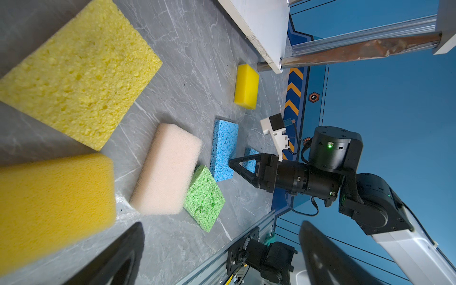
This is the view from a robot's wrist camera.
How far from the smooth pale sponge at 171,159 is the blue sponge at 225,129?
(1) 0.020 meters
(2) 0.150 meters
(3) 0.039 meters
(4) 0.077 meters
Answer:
2
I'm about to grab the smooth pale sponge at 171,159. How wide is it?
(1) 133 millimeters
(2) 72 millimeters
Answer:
2
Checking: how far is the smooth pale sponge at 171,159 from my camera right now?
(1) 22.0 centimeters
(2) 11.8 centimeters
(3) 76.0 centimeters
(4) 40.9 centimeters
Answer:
1
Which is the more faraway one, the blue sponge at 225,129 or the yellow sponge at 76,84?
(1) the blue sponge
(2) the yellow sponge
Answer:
1
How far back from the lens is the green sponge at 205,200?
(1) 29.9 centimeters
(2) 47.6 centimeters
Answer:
1
